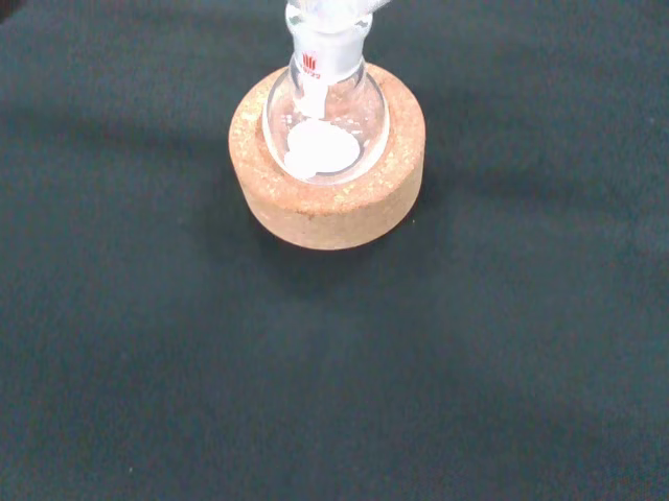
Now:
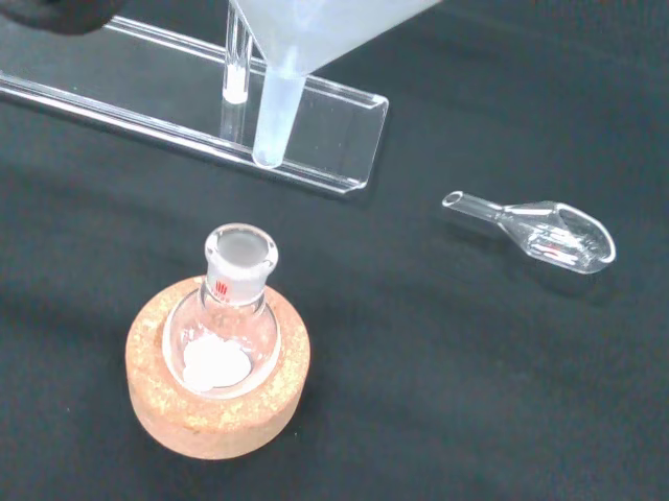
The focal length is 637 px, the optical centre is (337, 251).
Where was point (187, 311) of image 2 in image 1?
[282, 97]
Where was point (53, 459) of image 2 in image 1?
[179, 264]
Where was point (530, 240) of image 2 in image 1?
out of view
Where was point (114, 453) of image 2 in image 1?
[236, 254]
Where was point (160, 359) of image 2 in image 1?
[264, 150]
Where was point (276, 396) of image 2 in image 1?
[391, 173]
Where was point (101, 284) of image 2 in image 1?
[195, 98]
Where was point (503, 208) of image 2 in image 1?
out of view
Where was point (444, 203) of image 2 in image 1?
out of view
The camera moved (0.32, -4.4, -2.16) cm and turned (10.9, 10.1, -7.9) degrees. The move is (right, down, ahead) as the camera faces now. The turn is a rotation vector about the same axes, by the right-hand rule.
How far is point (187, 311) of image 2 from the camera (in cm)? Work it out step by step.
In image 1: (282, 97)
Lens distortion: small
With the camera's turn undone = (282, 97) rotated by (-10.9, -10.1, 7.9) degrees = (183, 205)
Parallax in y = 205 − 311 = -106 px
Pixels from centre = 205 − 251 = -46 px
Depth = (focal length × move down − pixels from centre × move ahead) ÷ parallax = (637 × (-4.4) − (-46) × (-2.16)) ÷ (-106) = (-2802.8 − 99.36) ÷ (-106) = -2902.16 ÷ (-106) = 27.4 cm
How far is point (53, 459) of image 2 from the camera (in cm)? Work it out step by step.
In image 1: (179, 264)
Lens distortion: small
With the camera's turn undone = (179, 264) rotated by (-10.9, -10.1, 7.9) degrees = (39, 360)
Parallax in y = 360 − 459 = -99 px
Pixels from centre = 360 − 251 = 109 px
Depth = (focal length × move down − pixels from centre × move ahead) ÷ parallax = (637 × (-4.4) − 109 × (-2.16)) ÷ (-99) = (-2802.8 − (-235.44)) ÷ (-99) = -2567.36 ÷ (-99) = 25.9 cm
